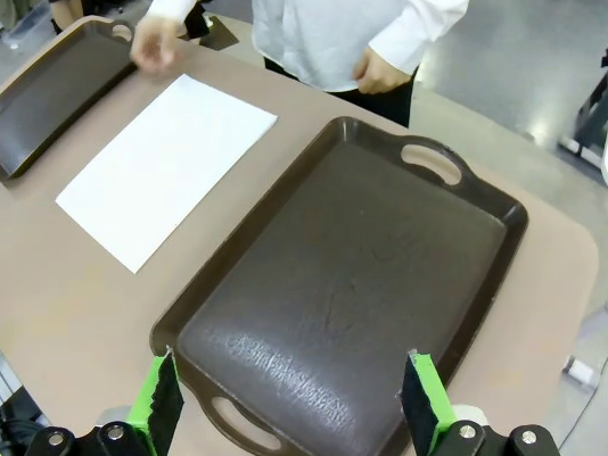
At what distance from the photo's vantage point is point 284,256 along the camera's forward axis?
0.47 m

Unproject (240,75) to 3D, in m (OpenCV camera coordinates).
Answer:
(-0.103, -0.252, 0.642)

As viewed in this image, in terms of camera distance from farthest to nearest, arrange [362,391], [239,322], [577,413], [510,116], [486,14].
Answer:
[486,14] → [510,116] → [577,413] → [239,322] → [362,391]

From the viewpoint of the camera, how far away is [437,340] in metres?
0.41

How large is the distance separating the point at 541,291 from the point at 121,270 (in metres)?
0.52

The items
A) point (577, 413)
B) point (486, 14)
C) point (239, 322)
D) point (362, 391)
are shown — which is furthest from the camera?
point (486, 14)

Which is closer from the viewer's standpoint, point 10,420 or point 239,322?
point 239,322

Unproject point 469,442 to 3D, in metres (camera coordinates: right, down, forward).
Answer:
(0.041, 0.052, 0.085)

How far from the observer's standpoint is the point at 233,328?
434mm

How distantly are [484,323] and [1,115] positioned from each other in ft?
3.11

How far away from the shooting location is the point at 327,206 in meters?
0.50

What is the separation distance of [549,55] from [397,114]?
1742mm

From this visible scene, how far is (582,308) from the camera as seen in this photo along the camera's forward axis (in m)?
0.41

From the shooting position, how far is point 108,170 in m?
0.57

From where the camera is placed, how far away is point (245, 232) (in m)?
0.47

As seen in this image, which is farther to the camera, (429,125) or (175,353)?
(429,125)

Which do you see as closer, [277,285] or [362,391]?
[362,391]

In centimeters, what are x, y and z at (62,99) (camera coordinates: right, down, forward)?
(-46.4, -25.1, 67.1)

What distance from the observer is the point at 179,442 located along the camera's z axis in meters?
0.38

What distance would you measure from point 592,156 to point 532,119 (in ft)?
1.13

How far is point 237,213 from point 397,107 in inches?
22.14

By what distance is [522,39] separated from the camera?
79.22 inches

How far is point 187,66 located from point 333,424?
61.2 centimetres
